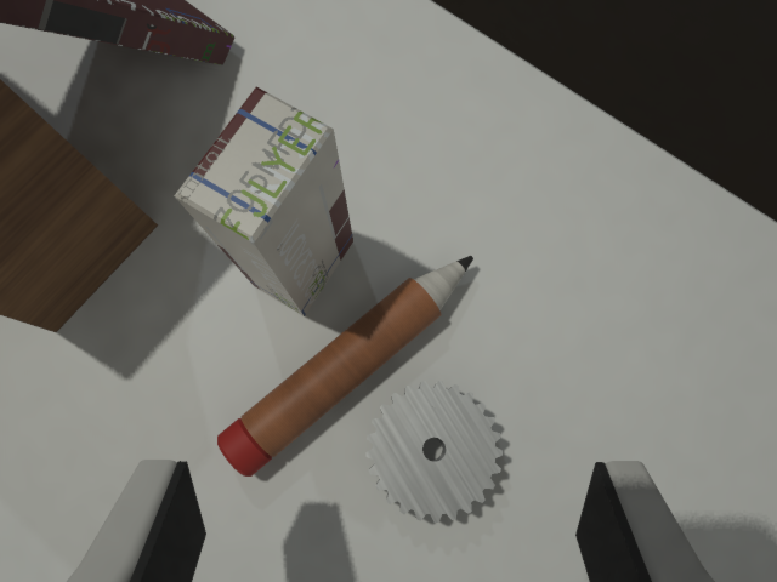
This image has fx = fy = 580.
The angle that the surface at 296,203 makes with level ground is 90°.
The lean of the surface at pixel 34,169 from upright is 0°.
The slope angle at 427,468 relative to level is 1°.
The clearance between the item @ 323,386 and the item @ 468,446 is 8 millimeters.
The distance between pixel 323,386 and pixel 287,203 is 60 millimeters.
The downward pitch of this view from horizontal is 76°.
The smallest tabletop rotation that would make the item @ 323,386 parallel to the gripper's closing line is 41°.
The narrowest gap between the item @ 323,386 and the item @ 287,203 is 12 millimeters.
